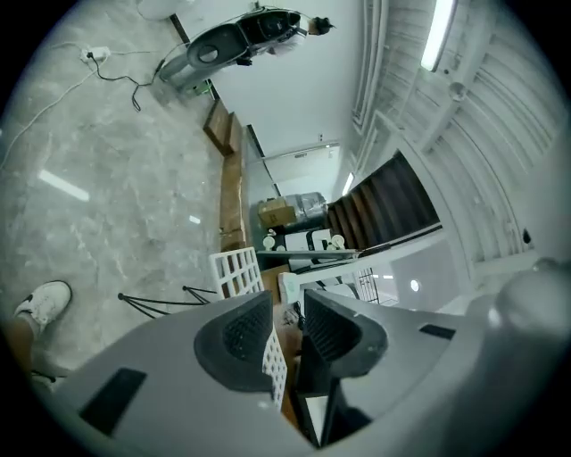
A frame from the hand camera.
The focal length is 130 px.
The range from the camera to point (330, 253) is 121 centimetres.
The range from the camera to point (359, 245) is 253 centimetres.
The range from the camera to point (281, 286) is 43 centimetres.
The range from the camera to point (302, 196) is 239 centimetres.
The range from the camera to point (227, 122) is 172 centimetres.
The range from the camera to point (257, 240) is 156 centimetres.
